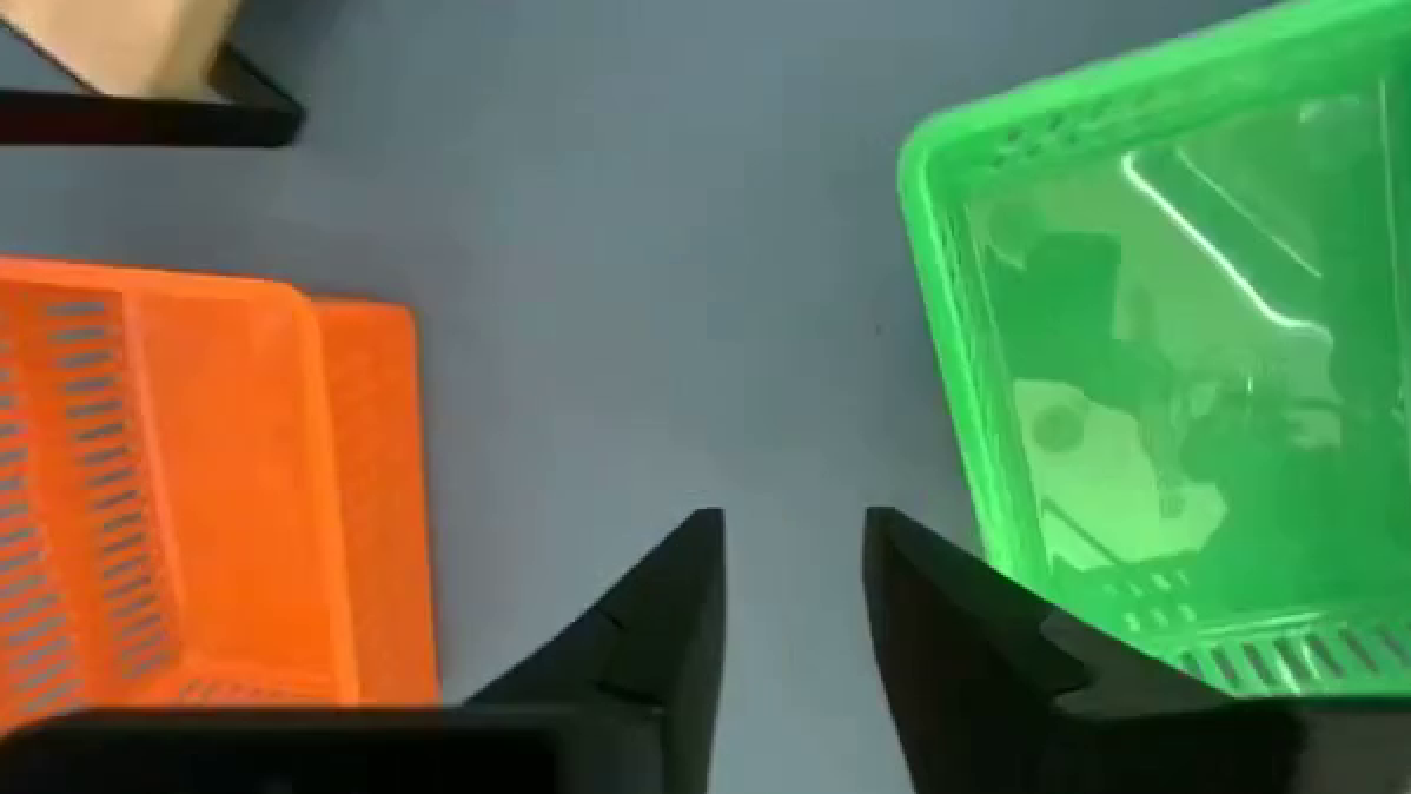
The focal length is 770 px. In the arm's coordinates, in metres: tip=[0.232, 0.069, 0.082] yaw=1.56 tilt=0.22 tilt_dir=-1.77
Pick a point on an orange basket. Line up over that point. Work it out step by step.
Orange basket: pixel (213, 568)
Going straight down, the gripper lands at: (860, 396)
Offset right in the image ≈ -0.197 m
Offset up in the image ≈ -0.065 m
Image right, in the arm's axes = (cos(yaw), sin(yaw)) = (cos(1.56), sin(1.56)) = (0.011, 1.000)
Image up, in the arm's axes = (-sin(yaw), cos(yaw)) = (-1.000, 0.011)
Move = offset right × image right + offset up × image up = -0.197 × (0.011, 1.000) + (-0.065) × (-1.000, 0.011) = (0.063, -0.198) m
New position = tip + move = (0.232, 0.069) + (0.063, -0.198) = (0.295, -0.129) m
Length of the move = √(0.063² + (-0.198)²) = 0.208 m
Lined up before moving (within 0.02 m)? 0.208 ≥ 0.02, so no
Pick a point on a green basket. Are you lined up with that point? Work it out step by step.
Green basket: pixel (1202, 215)
Going straight down, the gripper lands at: (860, 396)
Offset right in the image ≈ 0.072 m
Offset up in the image ≈ 0.045 m
Image right, in the arm's axes = (cos(yaw), sin(yaw)) = (cos(1.56), sin(1.56)) = (0.011, 1.000)
Image up, in the arm's axes = (-sin(yaw), cos(yaw)) = (-1.000, 0.011)
Move = offset right × image right + offset up × image up = 0.072 × (0.011, 1.000) + 0.045 × (-1.000, 0.011) = (-0.044, 0.072) m
New position = tip + move = (0.232, 0.069) + (-0.044, 0.072) = (0.188, 0.141) m
Length of the move = √((-0.044)² + 0.072²) = 0.084 m
Lined up (within 0.02 m)? 0.084 ≥ 0.02, so no
